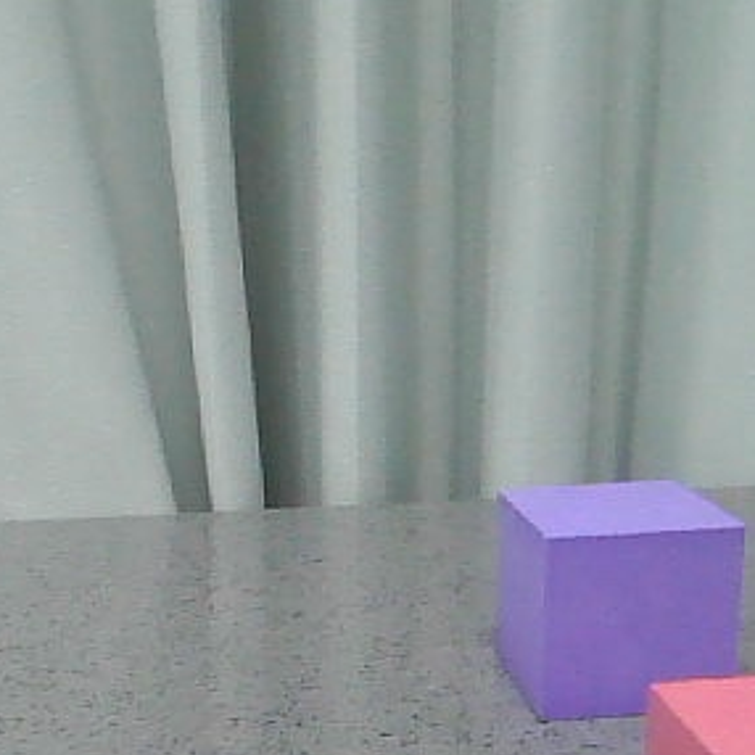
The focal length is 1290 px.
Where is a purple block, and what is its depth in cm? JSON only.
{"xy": [624, 574], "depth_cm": 38.8}
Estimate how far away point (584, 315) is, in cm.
64.6
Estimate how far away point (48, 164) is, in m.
0.605
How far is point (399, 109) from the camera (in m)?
0.620
